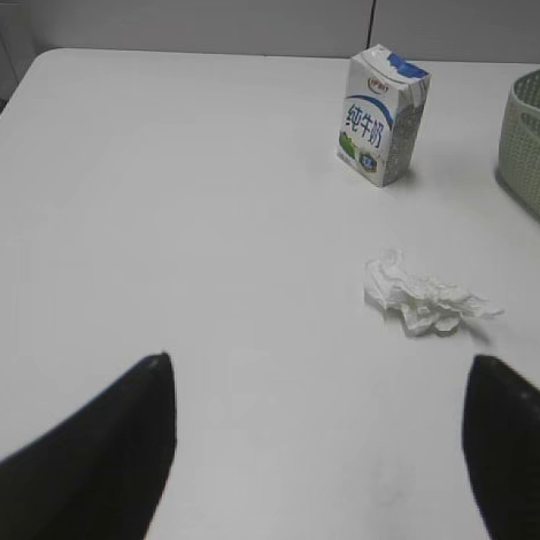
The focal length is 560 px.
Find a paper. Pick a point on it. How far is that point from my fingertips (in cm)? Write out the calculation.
Where the fingertips would meet: at (316, 394), depth ≈ 12.0 cm
Paper: at (429, 303), depth ≈ 39.1 cm
Forward = object depth - fingertip depth = 39.1 - 12.0 = 27.1 cm
Right of the fingertips ≈ 8.3 cm
Down from the fingertips ≈ 0.9 cm
Distance = √(forward² + right² + down²) = √(27.1² + 8.3² + 0.9²) = 28.4 cm
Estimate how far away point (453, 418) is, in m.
0.36
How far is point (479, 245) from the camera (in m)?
0.47
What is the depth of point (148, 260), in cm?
43.9
